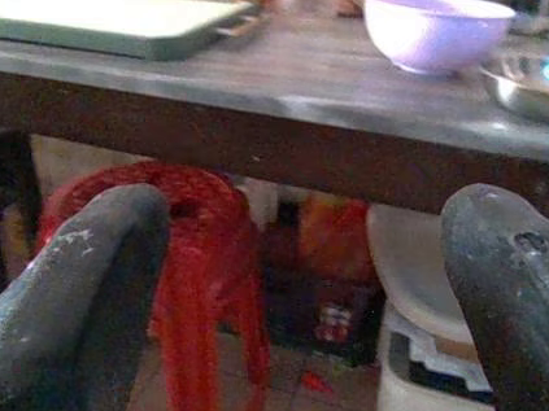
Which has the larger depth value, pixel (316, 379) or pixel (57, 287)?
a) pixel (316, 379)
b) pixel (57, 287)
a

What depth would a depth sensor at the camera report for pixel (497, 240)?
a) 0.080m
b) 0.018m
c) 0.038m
a

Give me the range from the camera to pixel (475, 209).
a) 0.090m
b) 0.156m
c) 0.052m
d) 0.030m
a

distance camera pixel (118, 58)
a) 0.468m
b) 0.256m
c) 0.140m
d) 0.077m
a

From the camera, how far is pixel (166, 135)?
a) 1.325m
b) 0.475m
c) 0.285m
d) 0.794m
b

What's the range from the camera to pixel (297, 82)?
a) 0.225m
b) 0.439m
b

